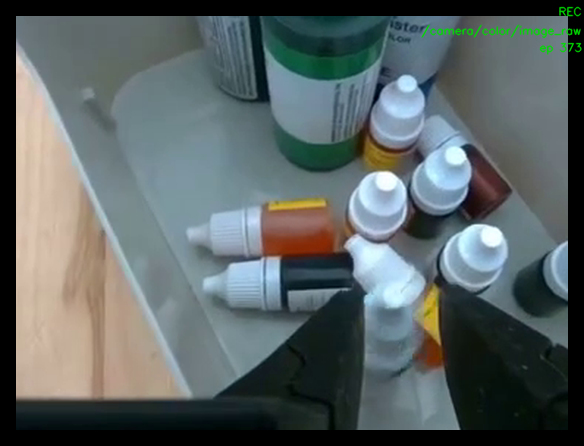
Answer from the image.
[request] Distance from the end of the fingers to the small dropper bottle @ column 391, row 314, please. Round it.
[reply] 2 cm.
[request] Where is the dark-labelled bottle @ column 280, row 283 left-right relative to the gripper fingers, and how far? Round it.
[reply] 3 cm to the left.
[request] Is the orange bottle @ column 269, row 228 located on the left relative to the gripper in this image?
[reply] Yes.
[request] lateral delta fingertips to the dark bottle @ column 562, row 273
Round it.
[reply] 5 cm to the right.
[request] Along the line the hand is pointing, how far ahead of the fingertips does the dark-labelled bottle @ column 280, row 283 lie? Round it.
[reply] 3 cm.
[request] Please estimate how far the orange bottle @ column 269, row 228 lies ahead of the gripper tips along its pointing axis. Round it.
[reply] 5 cm.
